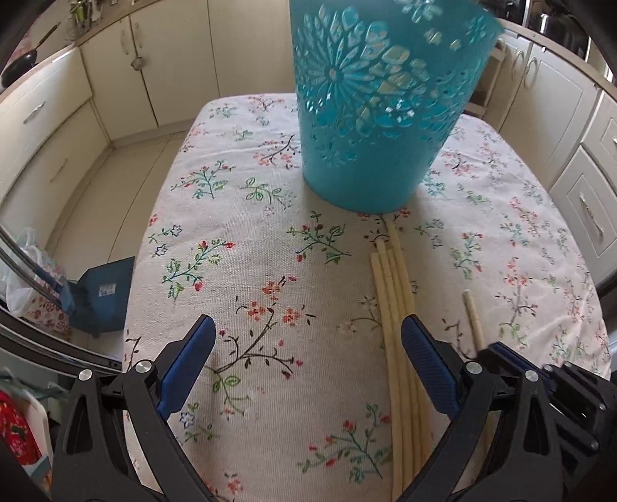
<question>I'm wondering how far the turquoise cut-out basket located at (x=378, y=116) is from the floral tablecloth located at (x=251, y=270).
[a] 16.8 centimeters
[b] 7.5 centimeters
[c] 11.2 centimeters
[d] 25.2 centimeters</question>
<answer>c</answer>
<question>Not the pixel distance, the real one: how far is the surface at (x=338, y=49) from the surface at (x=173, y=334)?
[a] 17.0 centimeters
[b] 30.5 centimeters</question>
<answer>a</answer>
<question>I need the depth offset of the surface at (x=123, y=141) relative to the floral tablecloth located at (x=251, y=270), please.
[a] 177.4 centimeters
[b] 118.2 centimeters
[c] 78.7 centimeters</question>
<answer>c</answer>
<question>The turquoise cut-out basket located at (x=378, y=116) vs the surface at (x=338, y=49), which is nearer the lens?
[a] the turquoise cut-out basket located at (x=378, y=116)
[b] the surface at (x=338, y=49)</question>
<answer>b</answer>
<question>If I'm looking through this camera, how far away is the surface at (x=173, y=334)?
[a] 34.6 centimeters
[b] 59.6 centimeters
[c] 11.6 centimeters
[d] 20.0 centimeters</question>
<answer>c</answer>
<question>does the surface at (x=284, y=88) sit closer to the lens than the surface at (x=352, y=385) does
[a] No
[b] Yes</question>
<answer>a</answer>
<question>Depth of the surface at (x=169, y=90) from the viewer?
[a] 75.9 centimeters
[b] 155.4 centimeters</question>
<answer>a</answer>
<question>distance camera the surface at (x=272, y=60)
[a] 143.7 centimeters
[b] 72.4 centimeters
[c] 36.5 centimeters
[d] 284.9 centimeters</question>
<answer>b</answer>
